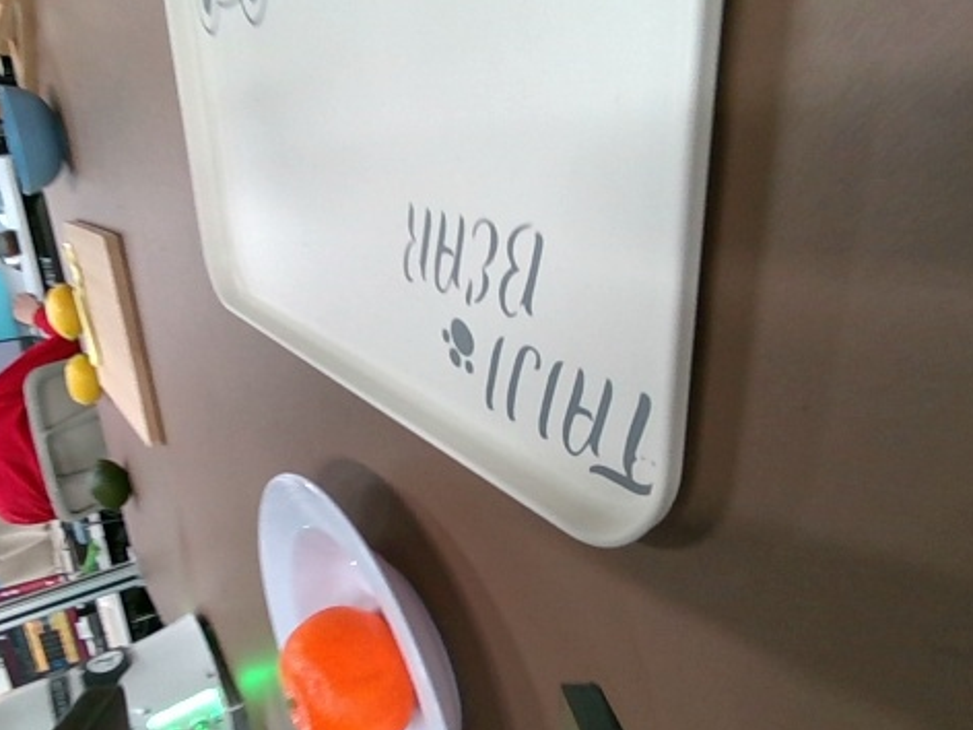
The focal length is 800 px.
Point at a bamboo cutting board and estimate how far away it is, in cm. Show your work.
Position in the image: (91, 248)
Endpoints: (87, 225), (136, 432)
Size in the image = sqrt((136 - 87)^2 + (432 - 225)^2) = 213 px
Actual size ≈ 24.8 cm
Depth = focal length * actual size / size in the image = 800 * 24.8 / 213 = 93.1 cm
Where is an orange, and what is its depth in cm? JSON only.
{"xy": [347, 685], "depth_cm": 37.4}
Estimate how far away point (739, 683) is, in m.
0.211
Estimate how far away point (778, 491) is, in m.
0.185
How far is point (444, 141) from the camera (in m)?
0.263
